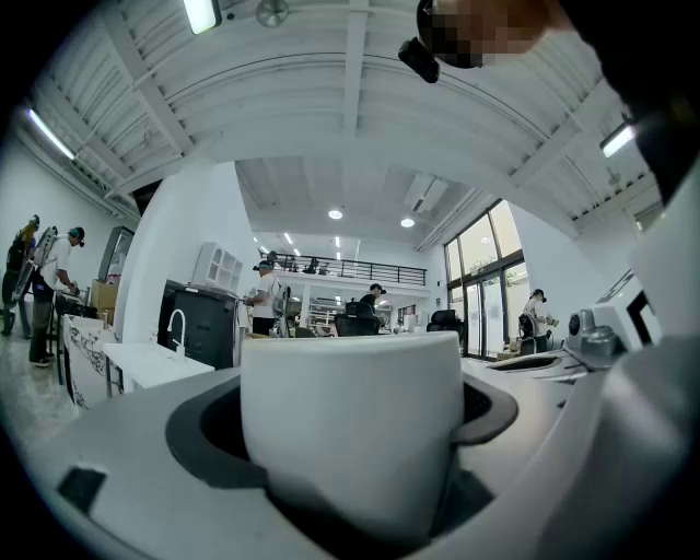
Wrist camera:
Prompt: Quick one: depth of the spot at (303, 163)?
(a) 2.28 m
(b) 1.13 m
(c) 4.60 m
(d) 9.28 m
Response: (c) 4.60 m

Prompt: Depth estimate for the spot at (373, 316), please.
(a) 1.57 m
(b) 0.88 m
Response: (a) 1.57 m

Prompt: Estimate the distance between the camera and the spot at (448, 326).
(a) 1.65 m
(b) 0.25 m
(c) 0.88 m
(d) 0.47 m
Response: (a) 1.65 m

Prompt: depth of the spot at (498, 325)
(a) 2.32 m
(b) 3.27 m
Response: (b) 3.27 m

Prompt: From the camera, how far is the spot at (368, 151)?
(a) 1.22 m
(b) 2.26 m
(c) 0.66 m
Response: (a) 1.22 m

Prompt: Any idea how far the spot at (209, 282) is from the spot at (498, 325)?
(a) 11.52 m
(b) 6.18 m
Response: (b) 6.18 m

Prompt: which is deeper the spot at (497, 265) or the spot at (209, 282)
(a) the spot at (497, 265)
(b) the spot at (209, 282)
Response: (a) the spot at (497, 265)

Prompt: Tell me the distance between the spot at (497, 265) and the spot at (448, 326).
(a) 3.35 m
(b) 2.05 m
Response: (a) 3.35 m

